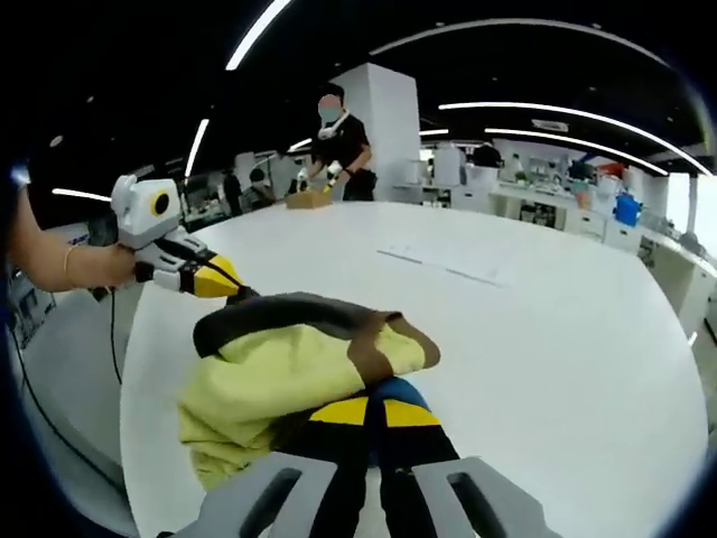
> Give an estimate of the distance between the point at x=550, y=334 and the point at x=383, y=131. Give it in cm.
around 297.8cm
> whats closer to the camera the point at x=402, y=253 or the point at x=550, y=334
the point at x=550, y=334
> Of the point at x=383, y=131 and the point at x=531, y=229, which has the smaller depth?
the point at x=531, y=229
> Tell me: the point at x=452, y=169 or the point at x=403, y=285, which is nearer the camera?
the point at x=403, y=285
